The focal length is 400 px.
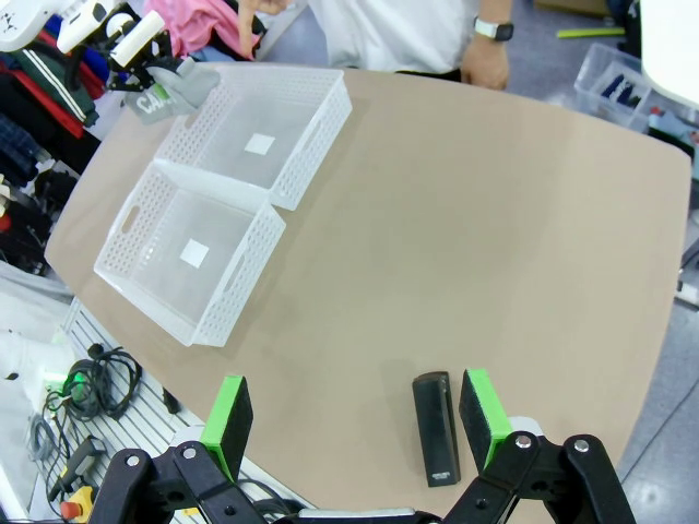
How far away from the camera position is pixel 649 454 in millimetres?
896

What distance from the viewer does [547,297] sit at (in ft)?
1.306

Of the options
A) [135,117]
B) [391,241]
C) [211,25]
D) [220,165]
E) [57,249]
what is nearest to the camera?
[391,241]

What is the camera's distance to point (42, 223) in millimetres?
2383

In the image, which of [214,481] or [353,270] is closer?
[214,481]

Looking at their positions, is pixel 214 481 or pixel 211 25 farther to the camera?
pixel 211 25

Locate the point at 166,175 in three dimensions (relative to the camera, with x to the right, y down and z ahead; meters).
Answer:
(-0.318, -0.163, 0.627)

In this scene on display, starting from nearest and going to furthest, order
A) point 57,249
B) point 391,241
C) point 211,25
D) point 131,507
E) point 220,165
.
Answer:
point 131,507 → point 391,241 → point 220,165 → point 57,249 → point 211,25

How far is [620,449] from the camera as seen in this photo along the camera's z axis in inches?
12.37

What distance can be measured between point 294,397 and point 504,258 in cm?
29.6

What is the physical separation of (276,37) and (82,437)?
8.122 ft

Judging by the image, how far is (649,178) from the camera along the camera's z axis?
39.2cm

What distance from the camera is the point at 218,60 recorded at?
1941mm

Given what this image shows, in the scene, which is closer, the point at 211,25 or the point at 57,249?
the point at 57,249

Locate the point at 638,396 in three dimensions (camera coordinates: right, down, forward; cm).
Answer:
(30.4, 13.4, 32.6)

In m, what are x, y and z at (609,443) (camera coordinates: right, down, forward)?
(0.269, 0.181, 0.321)

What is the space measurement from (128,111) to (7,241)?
2217mm

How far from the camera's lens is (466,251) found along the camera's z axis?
44.9 centimetres

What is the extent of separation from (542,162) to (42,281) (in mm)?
2561

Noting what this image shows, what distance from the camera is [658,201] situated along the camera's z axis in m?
0.379

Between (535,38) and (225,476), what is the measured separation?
216.8 centimetres

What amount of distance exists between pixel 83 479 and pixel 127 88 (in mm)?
822

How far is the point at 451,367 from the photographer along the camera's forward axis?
1.348 feet
